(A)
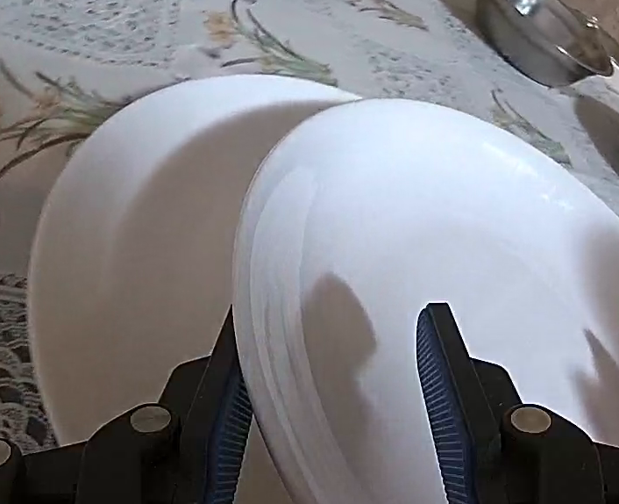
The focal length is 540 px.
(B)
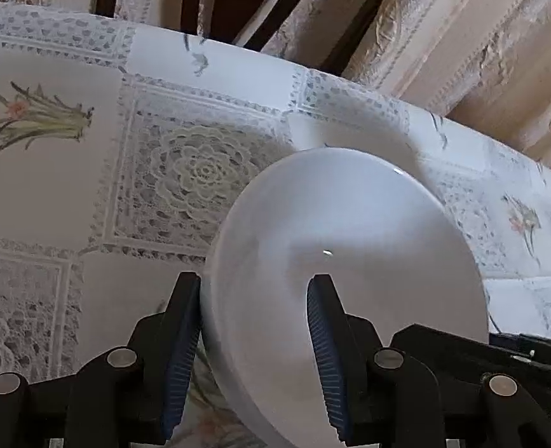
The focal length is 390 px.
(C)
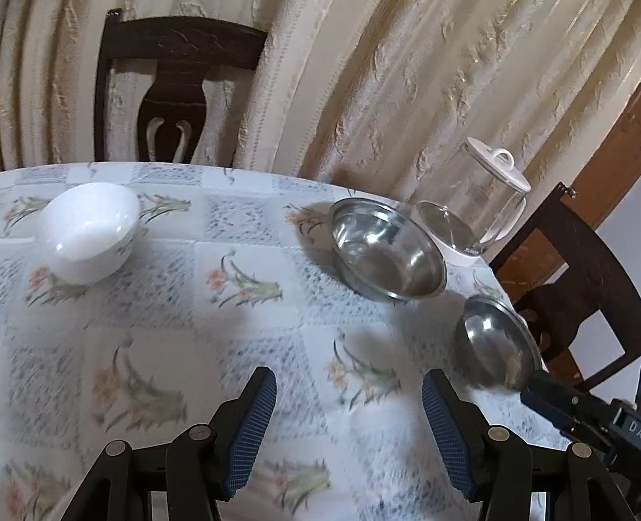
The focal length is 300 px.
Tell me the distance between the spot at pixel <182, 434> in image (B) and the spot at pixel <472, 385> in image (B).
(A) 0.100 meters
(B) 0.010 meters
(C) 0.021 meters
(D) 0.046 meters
A
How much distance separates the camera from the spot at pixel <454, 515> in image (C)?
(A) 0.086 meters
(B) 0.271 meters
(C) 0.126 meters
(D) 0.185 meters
D
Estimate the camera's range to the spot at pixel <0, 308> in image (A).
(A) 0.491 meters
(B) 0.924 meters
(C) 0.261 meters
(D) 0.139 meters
D
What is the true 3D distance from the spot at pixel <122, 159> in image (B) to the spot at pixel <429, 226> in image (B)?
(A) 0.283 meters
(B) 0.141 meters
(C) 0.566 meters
B
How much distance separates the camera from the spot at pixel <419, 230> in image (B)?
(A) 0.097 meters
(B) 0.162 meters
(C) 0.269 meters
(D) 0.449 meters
B
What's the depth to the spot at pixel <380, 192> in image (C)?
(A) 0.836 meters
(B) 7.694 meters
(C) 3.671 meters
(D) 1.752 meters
A
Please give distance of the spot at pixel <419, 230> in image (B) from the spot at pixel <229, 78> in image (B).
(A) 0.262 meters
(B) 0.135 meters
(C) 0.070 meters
B
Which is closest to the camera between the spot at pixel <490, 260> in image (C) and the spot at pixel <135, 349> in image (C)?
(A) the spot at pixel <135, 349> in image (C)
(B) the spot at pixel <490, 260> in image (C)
A
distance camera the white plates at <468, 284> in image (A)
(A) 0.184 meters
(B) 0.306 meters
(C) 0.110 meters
A
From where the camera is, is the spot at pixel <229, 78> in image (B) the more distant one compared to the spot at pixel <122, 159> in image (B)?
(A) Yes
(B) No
A
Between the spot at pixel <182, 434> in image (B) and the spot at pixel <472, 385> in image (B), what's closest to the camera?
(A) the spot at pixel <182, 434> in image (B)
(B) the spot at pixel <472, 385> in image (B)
B
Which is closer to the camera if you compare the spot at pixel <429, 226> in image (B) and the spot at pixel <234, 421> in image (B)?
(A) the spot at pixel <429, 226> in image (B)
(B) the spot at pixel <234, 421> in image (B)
B
